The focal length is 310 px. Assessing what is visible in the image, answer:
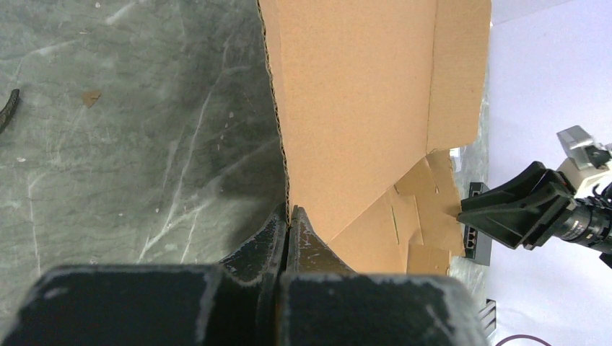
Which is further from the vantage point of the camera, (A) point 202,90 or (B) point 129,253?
(A) point 202,90

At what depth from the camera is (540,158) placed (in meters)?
0.72

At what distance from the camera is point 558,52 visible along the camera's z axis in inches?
27.78

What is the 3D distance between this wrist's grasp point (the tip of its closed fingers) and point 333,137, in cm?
7.2

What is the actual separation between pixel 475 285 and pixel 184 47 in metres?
0.73

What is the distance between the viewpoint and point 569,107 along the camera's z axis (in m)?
0.69

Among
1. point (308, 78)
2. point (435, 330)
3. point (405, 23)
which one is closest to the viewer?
point (435, 330)

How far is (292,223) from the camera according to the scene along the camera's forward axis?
0.382 feet

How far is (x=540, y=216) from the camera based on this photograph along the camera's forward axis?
1.254 feet

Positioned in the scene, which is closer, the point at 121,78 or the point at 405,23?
the point at 121,78

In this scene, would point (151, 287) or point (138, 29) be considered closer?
point (151, 287)

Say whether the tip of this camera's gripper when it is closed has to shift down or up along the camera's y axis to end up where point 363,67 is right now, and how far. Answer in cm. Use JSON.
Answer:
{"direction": "up", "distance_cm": 9.3}

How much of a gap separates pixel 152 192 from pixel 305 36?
14.7 centimetres

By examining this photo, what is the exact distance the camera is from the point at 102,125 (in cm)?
19.5

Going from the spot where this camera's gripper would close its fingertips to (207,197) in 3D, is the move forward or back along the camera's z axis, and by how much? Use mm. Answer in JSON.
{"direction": "forward", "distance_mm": 96}

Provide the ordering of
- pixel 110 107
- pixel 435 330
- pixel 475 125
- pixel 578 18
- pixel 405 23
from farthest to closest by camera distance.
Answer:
pixel 578 18 → pixel 475 125 → pixel 405 23 → pixel 110 107 → pixel 435 330

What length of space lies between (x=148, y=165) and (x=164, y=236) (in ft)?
0.17

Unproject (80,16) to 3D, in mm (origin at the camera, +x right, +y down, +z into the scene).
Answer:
(-137, -97, 188)

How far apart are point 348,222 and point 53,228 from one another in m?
0.19

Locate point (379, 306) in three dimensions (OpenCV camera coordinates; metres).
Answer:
(0.008, 0.013, 0.032)

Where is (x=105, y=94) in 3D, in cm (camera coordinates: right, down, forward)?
(-12.7, -5.1, 19.7)

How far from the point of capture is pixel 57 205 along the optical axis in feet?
0.59

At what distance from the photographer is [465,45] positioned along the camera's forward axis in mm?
319

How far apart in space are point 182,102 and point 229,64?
2.16 inches

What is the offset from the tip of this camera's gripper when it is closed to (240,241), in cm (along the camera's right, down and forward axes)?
(-4.9, 3.9, 11.7)

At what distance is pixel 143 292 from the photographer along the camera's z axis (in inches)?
1.28

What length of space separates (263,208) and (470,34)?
0.27 meters
